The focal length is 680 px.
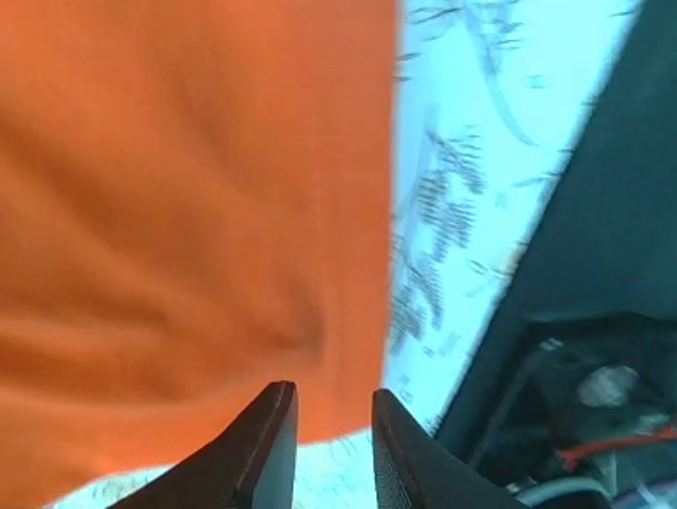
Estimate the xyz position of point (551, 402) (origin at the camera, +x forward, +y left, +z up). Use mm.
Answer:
(235, -75, -52)

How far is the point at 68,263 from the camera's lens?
0.466ft

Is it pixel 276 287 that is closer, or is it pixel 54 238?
pixel 54 238

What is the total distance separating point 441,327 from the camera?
191mm

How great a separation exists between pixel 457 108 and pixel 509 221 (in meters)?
0.038

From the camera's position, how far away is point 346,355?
0.182 meters

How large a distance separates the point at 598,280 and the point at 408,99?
0.092 metres

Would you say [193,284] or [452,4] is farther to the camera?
[193,284]

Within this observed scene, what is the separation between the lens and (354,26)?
12.7 cm

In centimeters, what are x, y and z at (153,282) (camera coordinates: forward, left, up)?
(15.2, 4.1, -0.6)

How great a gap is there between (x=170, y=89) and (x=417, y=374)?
0.381ft

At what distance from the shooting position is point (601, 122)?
15.8cm

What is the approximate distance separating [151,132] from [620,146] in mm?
108

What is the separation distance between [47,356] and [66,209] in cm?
4.1

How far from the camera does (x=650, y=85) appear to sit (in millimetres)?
155

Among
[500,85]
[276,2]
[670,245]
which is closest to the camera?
[276,2]

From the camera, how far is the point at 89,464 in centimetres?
18.2

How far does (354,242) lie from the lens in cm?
15.9

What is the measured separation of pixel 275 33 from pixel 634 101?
8.6 centimetres

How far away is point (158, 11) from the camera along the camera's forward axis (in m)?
0.113

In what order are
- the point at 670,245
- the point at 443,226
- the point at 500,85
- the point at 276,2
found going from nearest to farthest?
the point at 276,2
the point at 500,85
the point at 443,226
the point at 670,245

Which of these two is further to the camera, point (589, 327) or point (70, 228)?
point (589, 327)

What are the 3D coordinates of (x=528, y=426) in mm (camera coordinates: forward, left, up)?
(242, -69, -62)
